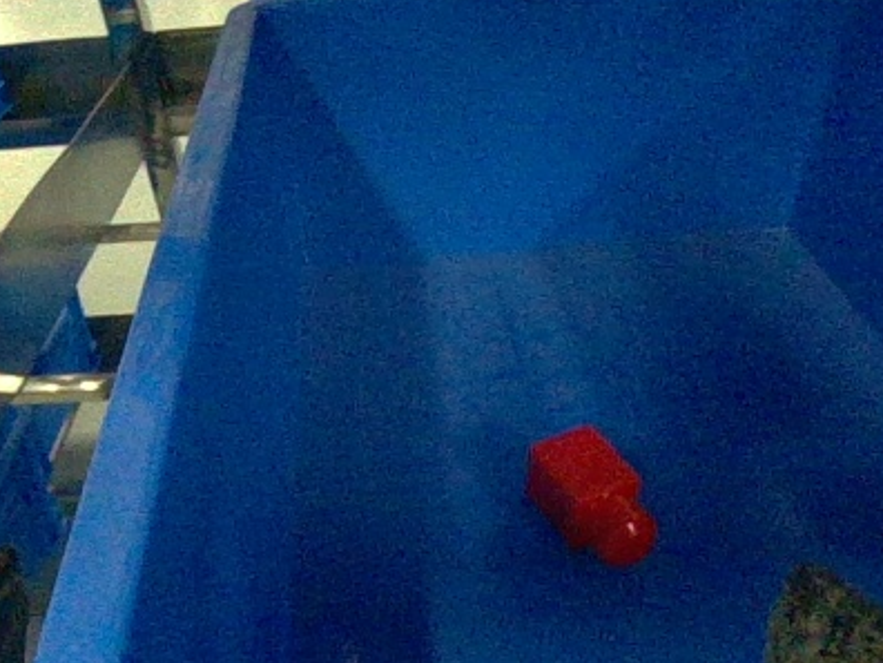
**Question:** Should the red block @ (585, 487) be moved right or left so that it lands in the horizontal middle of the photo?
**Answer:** left

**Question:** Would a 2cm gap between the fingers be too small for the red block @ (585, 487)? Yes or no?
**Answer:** yes

